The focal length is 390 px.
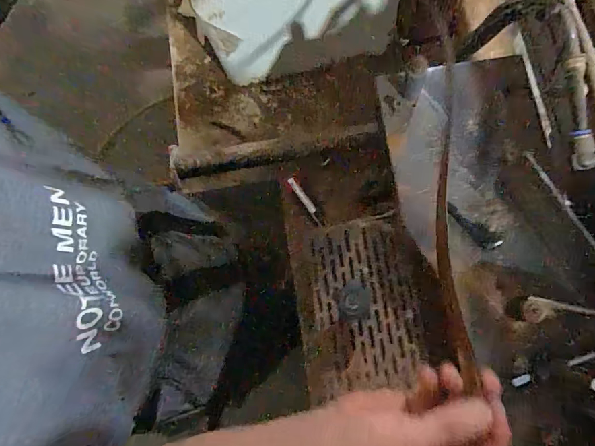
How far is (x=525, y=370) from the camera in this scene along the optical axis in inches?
15.14

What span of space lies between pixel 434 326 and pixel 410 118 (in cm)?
25.4

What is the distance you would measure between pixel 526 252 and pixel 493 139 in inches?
5.52

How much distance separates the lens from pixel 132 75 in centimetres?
155.9

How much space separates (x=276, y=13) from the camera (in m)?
0.677

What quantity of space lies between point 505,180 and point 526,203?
3.6cm

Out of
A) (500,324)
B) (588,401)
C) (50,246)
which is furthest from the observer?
(500,324)

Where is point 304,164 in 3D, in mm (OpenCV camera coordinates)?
(16, -111, 754)

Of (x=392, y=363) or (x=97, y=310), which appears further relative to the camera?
(x=392, y=363)

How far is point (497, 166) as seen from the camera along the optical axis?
44.1cm

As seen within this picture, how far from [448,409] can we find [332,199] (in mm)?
529

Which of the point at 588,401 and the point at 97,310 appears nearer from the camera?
the point at 97,310

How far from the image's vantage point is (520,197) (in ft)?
1.391

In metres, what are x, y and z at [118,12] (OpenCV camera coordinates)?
(-0.616, -0.735, 1.457)

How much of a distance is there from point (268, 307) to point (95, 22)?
4.729 feet

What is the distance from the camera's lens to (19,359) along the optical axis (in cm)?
24.1

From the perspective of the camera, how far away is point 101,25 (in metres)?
1.485

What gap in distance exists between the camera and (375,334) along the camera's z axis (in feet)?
1.569

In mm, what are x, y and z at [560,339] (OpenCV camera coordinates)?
(272, 121, 379)

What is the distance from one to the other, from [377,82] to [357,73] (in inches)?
1.77

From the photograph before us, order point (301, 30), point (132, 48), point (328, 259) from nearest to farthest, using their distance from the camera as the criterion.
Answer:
point (328, 259)
point (301, 30)
point (132, 48)

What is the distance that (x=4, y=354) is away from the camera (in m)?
0.233

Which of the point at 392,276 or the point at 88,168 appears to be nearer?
the point at 88,168
